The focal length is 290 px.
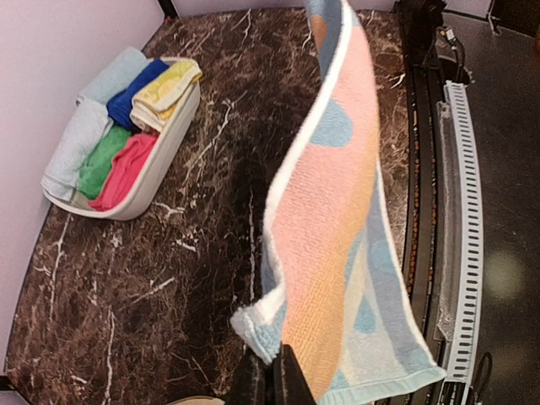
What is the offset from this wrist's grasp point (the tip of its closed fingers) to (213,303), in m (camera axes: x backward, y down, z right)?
(-0.298, 0.087, -0.072)

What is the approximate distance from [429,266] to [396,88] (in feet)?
1.11

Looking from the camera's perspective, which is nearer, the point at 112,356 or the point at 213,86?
the point at 112,356

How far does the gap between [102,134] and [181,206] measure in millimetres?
215

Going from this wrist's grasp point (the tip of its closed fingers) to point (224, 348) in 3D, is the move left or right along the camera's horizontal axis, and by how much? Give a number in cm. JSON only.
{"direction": "left", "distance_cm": 5.6}

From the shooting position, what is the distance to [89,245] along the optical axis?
47.4 cm

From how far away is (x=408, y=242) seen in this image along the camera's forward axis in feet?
1.21

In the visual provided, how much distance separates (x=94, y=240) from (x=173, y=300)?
210mm

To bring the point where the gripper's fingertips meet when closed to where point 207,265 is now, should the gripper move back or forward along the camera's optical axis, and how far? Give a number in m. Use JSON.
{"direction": "forward", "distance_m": 0.323}

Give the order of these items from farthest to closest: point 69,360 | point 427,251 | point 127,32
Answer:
point 127,32
point 69,360
point 427,251

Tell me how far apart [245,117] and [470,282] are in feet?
1.52

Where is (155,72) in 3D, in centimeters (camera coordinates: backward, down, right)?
(-47.9, -24.6, -20.1)

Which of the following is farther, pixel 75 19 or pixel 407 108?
pixel 75 19

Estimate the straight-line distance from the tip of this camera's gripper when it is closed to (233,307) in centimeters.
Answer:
30.6

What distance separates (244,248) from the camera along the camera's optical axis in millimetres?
416

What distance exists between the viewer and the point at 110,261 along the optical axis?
0.45m

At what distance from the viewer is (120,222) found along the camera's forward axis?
0.48m

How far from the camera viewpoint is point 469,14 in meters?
0.55

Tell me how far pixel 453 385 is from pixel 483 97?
517 millimetres

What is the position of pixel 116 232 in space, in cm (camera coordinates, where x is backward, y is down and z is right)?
(-47.3, 5.2, -26.4)

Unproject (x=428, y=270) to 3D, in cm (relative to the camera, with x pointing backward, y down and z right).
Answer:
(-34.7, 9.2, 22.7)

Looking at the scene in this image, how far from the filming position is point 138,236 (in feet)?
1.51

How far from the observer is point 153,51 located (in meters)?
0.70

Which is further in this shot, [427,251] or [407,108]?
[407,108]

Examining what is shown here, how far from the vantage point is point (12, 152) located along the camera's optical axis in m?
0.45

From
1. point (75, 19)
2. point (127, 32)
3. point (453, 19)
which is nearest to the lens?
point (75, 19)

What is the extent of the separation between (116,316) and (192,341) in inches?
5.65
